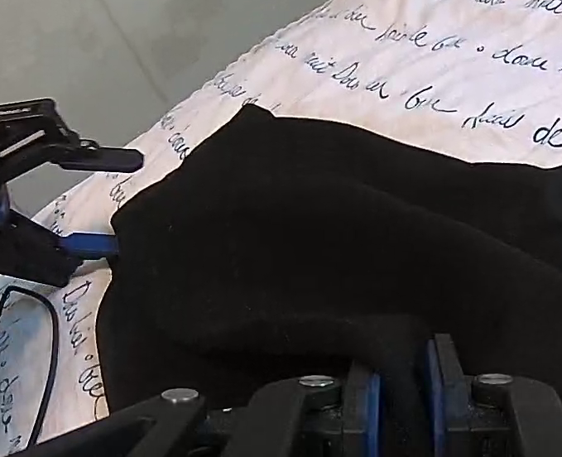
which one is more distant the spot at x=512, y=38 or the spot at x=492, y=146
=> spot at x=512, y=38
which one is more distant the spot at x=453, y=25 or the spot at x=243, y=440
=> spot at x=453, y=25
Of the spot at x=115, y=392 and the spot at x=44, y=146, which sits deeper in the scene?
=> spot at x=44, y=146
Work out how far the spot at x=244, y=431 is from the camera's viewpoint. Report lengths in metres. Digits only.
=> 0.082
